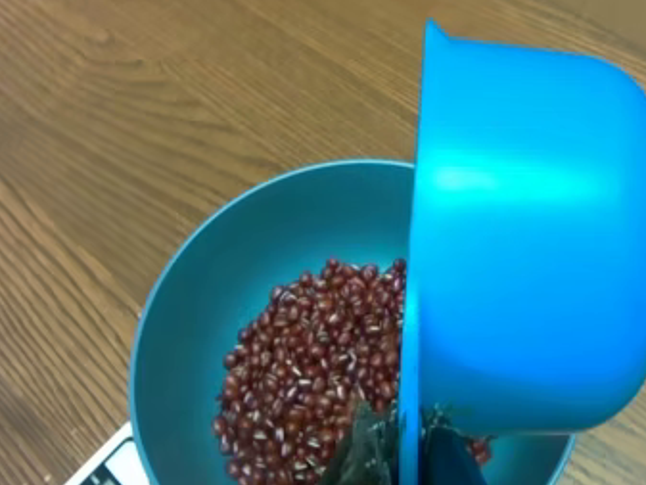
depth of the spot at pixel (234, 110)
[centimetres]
43.5 centimetres
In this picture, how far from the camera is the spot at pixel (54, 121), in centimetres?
44.2 centimetres
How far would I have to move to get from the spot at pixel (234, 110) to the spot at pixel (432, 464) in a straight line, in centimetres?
38.6 centimetres
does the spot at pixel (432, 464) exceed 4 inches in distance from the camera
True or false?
false
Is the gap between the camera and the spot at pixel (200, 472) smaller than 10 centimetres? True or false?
false
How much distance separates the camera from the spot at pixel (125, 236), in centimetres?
39.0 centimetres
